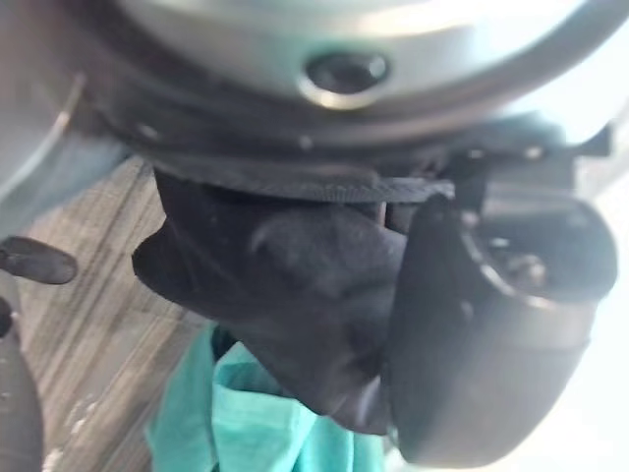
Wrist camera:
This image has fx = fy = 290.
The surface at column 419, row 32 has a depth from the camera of 37 millimeters.
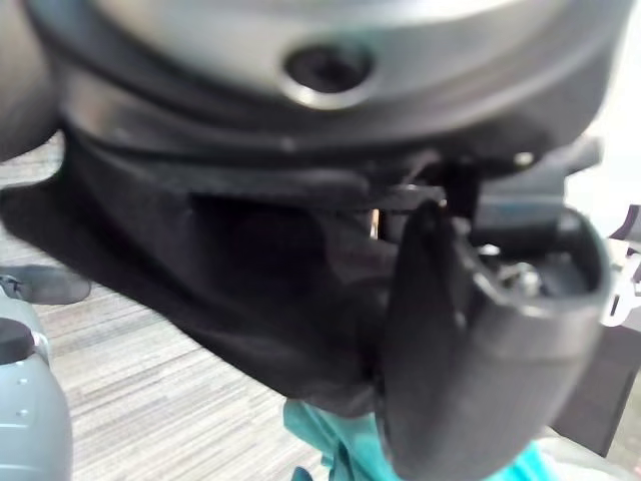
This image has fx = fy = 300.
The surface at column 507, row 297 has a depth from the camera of 44 millimeters.
